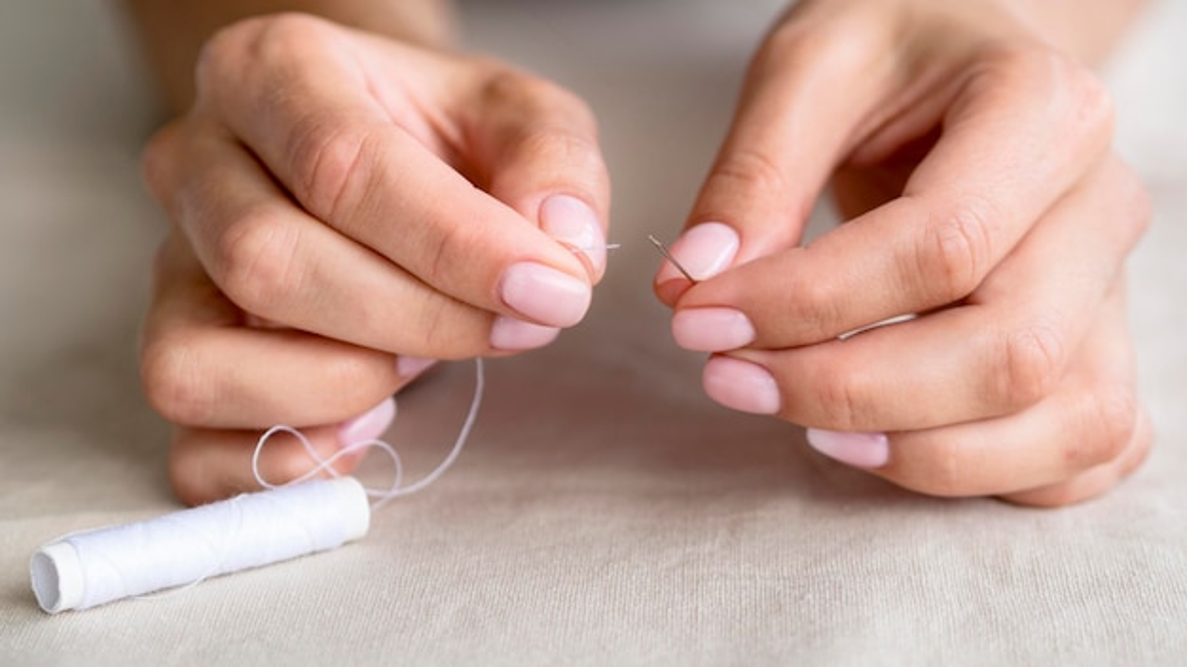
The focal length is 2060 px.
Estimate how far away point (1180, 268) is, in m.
0.416
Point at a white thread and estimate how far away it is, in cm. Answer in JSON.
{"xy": [224, 529], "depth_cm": 30.6}
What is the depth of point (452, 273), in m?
0.307
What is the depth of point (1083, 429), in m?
0.324
